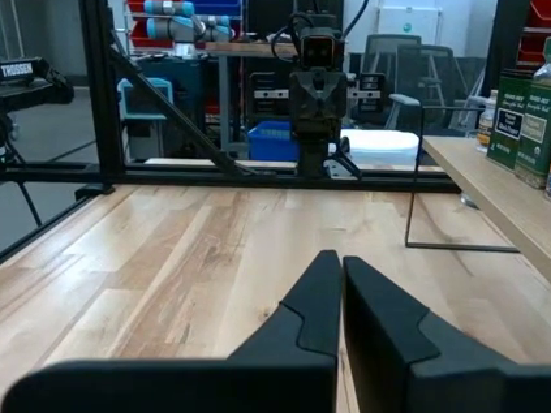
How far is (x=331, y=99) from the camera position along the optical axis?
542 millimetres

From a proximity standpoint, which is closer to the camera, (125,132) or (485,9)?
(125,132)

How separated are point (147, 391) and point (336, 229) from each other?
0.568m

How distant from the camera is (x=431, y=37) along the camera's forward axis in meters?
4.889

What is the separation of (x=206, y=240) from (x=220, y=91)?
2.257m

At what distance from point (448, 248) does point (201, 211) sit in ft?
1.193

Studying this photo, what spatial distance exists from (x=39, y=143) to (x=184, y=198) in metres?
4.188

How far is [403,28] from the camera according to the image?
16.038 feet

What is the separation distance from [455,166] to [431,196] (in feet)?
1.255

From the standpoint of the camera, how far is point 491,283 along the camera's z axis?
1.505 ft

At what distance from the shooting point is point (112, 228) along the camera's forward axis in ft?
1.968

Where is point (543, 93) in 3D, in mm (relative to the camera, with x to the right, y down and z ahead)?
(198, -84, 296)

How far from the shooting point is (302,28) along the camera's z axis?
59.7cm

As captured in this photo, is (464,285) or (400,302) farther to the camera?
(464,285)

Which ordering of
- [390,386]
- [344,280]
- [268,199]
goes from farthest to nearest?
1. [268,199]
2. [344,280]
3. [390,386]

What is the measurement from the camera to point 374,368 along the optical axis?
2.94 inches

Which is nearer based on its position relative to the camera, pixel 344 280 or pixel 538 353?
pixel 344 280

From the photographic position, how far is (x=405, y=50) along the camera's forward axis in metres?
3.423

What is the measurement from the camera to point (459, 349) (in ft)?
0.195

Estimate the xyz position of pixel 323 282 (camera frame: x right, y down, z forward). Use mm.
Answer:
(10, 15, 86)

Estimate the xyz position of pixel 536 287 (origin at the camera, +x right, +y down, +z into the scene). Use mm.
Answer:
(292, 91, 452)

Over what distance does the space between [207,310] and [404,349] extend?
374 mm

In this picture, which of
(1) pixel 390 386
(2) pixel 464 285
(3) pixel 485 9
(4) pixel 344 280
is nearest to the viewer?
(1) pixel 390 386
